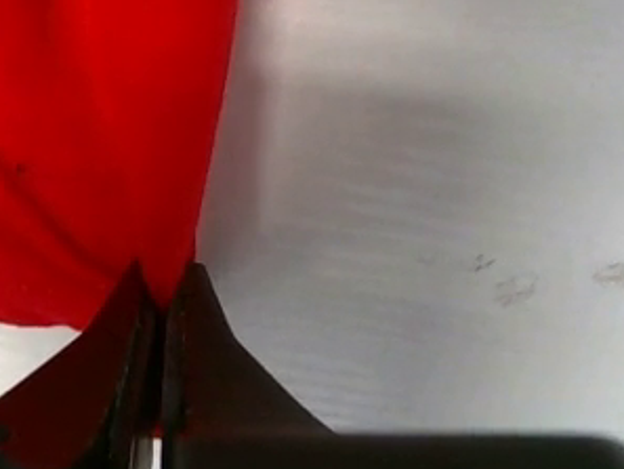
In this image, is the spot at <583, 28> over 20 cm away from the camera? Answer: no
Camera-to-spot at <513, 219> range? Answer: 13.3 cm
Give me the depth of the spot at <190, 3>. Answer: 11.6 cm
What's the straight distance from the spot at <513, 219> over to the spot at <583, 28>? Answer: 3.2 cm
